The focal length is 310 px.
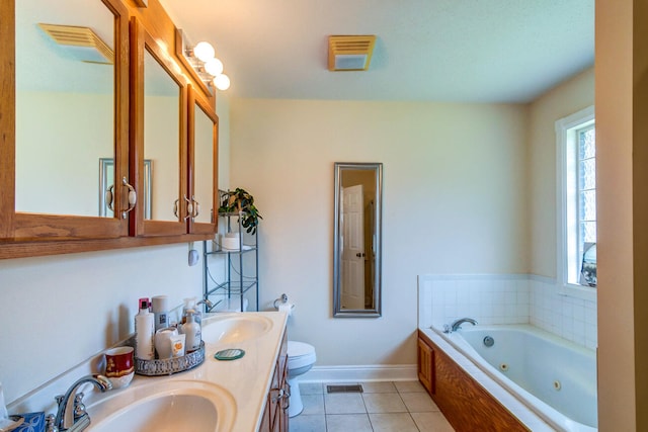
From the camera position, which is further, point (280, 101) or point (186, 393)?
point (280, 101)

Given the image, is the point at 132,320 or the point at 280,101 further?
the point at 280,101

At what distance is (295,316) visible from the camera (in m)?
2.70

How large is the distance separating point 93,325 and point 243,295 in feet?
5.37

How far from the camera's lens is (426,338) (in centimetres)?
256

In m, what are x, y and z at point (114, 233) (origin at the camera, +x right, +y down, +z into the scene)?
(-0.57, 0.05, 0.84)

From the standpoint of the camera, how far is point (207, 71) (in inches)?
60.3

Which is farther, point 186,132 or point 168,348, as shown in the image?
point 186,132

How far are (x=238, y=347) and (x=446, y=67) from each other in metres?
2.21

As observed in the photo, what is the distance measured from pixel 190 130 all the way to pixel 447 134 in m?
2.24

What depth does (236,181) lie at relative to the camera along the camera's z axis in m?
2.70

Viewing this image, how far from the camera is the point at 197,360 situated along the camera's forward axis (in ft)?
3.86

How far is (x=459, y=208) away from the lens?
280cm

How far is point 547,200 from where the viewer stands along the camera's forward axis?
262 cm

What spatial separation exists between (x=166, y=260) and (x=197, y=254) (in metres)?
0.37

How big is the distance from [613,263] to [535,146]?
2.35m

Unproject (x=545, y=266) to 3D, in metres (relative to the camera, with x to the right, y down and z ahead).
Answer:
(1.91, 0.44, 2.65)

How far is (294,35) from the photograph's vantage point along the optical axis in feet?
5.95

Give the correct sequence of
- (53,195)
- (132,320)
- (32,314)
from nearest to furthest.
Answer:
1. (53,195)
2. (32,314)
3. (132,320)

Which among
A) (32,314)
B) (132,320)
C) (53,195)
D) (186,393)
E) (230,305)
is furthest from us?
(230,305)

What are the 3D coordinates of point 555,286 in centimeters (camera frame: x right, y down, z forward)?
(191, 58, 253)

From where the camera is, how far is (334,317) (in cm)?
271

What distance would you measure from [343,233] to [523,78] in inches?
72.9
